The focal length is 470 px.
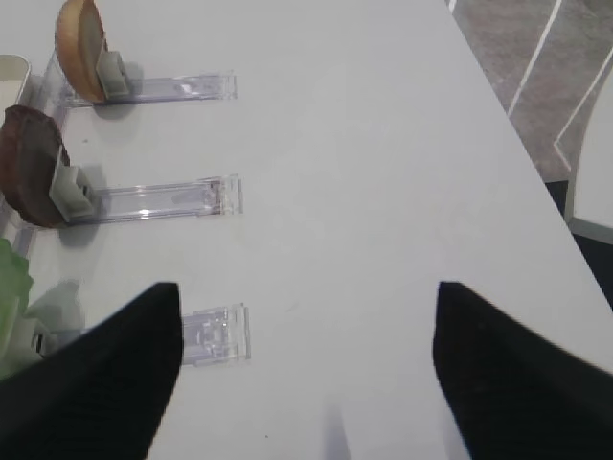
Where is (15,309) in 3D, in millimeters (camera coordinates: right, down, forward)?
(-178, 57, 286)

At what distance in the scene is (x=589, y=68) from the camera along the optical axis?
1.721 m

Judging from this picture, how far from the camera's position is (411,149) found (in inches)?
17.84

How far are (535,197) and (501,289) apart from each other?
0.108 meters

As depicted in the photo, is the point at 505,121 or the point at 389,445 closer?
the point at 389,445

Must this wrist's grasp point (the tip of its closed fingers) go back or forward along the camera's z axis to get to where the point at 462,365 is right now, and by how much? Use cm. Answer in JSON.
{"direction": "back", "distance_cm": 1.8}

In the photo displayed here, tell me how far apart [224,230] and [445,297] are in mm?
294

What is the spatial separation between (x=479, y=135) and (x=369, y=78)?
0.136 m

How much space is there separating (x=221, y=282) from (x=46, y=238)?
5.82 inches

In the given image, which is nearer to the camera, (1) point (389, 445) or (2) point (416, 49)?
(1) point (389, 445)

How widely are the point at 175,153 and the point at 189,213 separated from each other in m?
0.073

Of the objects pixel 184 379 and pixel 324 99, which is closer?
pixel 184 379

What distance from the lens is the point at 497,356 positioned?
0.088 m

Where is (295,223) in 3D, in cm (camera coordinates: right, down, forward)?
(-1.2, 0.7, 39.5)

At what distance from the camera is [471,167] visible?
1.450 ft

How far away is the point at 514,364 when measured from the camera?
0.266 feet

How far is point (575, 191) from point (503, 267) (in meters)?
0.146

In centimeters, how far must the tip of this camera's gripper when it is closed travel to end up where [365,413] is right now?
21.3

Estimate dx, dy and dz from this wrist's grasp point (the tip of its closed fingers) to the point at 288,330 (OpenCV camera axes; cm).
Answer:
(-1.4, 5.8, 21.5)

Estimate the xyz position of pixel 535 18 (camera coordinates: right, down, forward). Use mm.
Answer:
(915, -794, 1904)

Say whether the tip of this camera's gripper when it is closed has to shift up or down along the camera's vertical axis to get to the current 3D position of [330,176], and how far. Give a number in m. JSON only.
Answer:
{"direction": "up", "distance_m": 0.061}

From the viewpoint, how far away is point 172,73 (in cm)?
51.1

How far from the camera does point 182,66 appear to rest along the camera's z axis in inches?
20.42

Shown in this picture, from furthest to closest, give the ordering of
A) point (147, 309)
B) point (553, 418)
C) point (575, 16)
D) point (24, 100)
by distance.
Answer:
point (575, 16) > point (24, 100) > point (147, 309) > point (553, 418)

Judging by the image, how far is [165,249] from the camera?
37.4cm

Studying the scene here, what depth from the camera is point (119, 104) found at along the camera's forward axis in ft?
1.557

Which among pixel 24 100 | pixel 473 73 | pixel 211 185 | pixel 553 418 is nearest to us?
pixel 553 418
